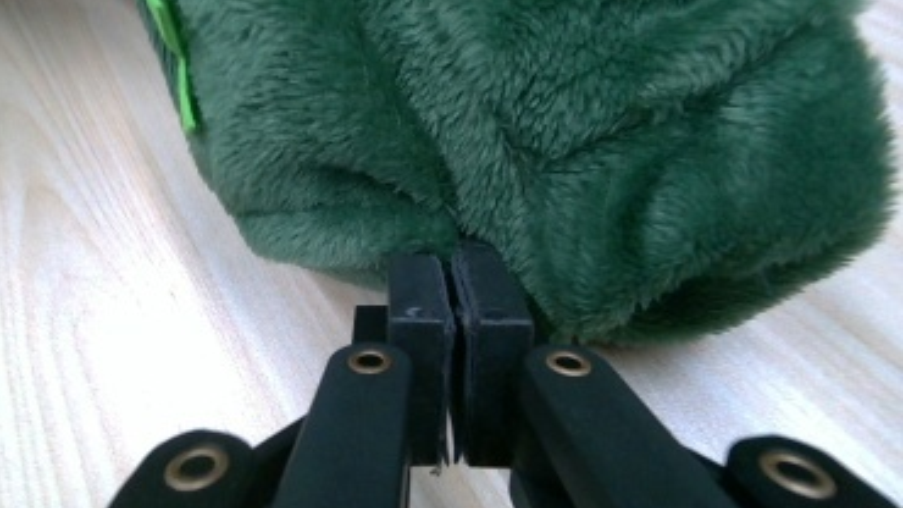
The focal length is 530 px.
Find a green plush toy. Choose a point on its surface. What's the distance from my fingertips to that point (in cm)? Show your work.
Where the fingertips would meet: at (426, 267), depth ≈ 11.2 cm
Green plush toy: at (596, 106), depth ≈ 9.8 cm
Ahead = object depth - fingertip depth = 9.8 - 11.2 = -1.4 cm
Right of the fingertips ≈ 3.0 cm
Down from the fingertips ≈ -3.1 cm
Straight-line distance = sqrt(ahead^2 + right^2 + down^2) = sqrt((-1.4)^2 + 3.0^2 + (-3.1)^2) = 4.5 cm
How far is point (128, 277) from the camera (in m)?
0.147
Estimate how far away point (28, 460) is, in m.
0.127
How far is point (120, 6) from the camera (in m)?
0.203
